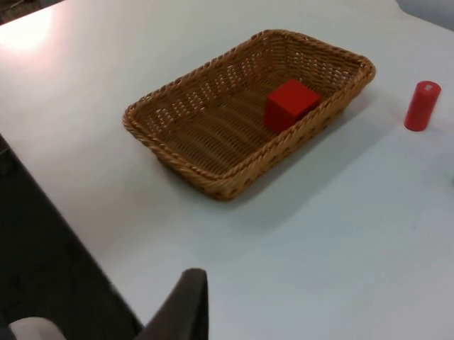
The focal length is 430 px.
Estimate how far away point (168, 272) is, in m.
0.438
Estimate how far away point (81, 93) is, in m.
0.662
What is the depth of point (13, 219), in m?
1.423
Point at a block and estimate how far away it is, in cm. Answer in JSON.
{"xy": [289, 103], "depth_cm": 51.5}
